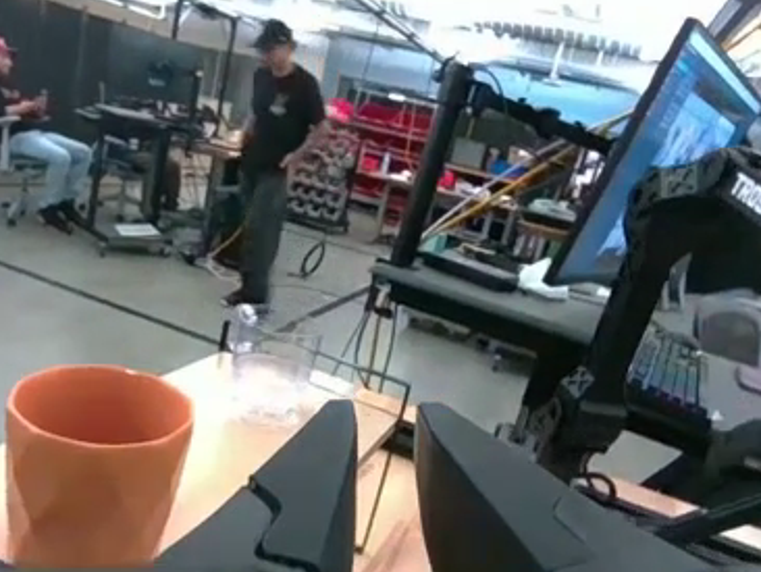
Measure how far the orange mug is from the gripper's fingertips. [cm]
about 27.3 cm

